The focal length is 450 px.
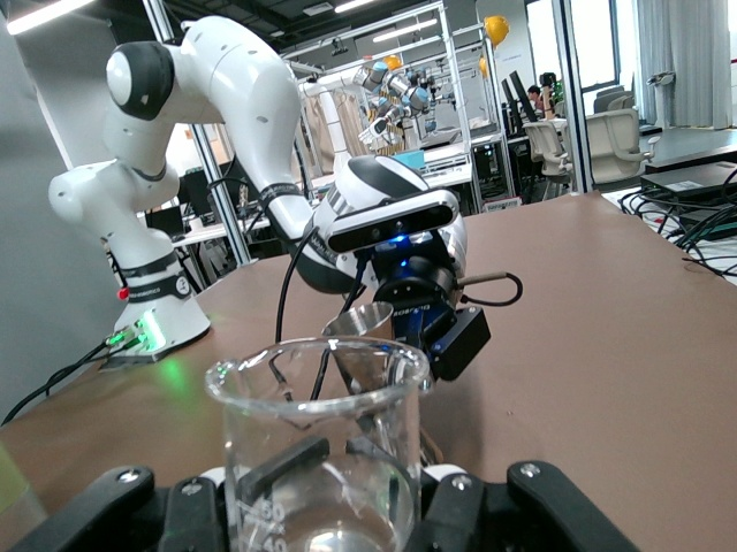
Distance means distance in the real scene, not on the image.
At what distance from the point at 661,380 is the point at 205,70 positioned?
66.3 centimetres

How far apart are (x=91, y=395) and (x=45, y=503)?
0.327 m

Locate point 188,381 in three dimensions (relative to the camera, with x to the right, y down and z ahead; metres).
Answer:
(-0.323, 0.183, 0.783)

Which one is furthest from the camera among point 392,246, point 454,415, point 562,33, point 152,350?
point 562,33

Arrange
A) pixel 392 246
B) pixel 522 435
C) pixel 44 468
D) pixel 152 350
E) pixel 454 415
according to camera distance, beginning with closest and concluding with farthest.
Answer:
pixel 392 246
pixel 522 435
pixel 454 415
pixel 44 468
pixel 152 350

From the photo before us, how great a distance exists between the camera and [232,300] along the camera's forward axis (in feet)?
3.971

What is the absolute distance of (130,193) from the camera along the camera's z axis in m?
0.827

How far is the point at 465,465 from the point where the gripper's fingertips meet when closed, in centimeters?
31.1

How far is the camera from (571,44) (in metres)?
1.195

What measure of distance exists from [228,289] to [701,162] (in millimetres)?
1342

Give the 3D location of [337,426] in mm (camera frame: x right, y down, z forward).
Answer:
(-7, 31, 92)

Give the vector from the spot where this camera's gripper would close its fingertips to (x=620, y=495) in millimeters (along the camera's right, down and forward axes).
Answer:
(211, 116, 192)

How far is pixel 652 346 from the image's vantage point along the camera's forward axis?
1.737 ft

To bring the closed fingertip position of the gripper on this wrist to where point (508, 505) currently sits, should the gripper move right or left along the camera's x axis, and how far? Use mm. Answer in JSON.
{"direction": "right", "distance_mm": 42}

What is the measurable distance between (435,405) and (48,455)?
57.9cm

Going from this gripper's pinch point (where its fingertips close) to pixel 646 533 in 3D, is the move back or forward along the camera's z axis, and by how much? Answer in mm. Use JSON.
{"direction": "forward", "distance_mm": 158}

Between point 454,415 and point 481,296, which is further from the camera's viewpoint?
point 481,296

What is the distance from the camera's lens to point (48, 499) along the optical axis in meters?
0.548

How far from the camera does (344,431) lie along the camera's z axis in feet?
0.304

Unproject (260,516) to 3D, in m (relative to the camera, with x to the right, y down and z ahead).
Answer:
(-0.023, 0.050, 0.093)

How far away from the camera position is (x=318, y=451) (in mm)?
93

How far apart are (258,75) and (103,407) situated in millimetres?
615

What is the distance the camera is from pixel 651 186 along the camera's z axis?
109.0cm

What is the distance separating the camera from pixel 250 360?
0.427ft

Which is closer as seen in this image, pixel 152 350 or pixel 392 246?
pixel 392 246

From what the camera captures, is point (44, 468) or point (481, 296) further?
point (481, 296)
